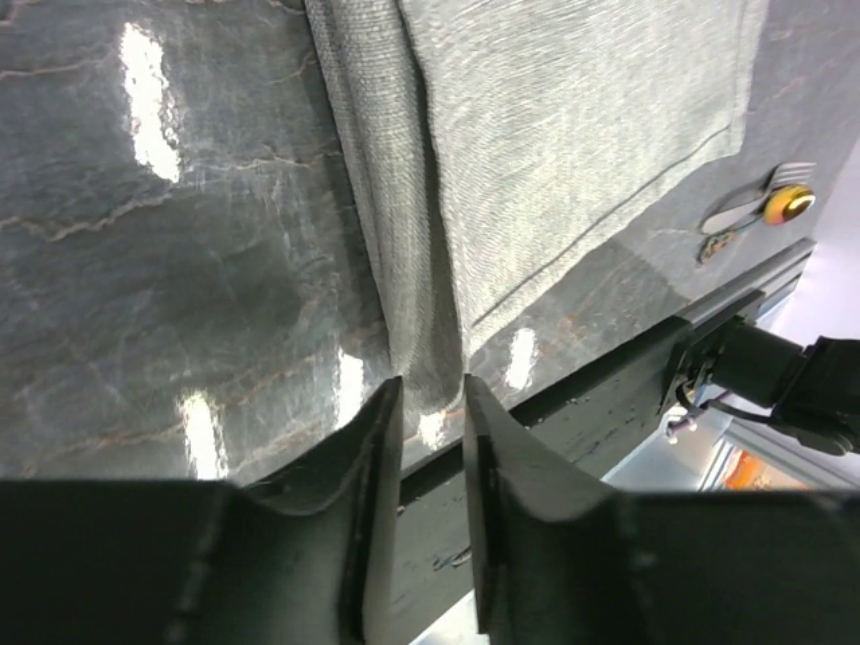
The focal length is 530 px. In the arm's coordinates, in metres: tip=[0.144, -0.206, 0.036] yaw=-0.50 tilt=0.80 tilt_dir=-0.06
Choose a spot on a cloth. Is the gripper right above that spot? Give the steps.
Cloth: at (512, 128)
Going straight down, the gripper lands at: (366, 345)
Gap right in the picture ≈ 0.055 m
Gap up in the picture ≈ 0.060 m
Picture right, in the arm's axes = (cos(yaw), sin(yaw)) = (cos(-0.50), sin(-0.50)) = (0.878, -0.479)
Picture up, in the arm's axes = (-sin(yaw), cos(yaw)) = (0.479, 0.878)
Move = gap right × picture right + gap up × picture up = 0.055 × (0.878, -0.479) + 0.060 × (0.479, 0.878) = (0.077, 0.026) m
Goal = tip + move = (0.144, -0.206) + (0.077, 0.026) = (0.221, -0.180) m
Distance to move = √(0.077² + 0.026²) = 0.081 m
Lined up (within 0.02 m)? 0.081 ≥ 0.02, so no
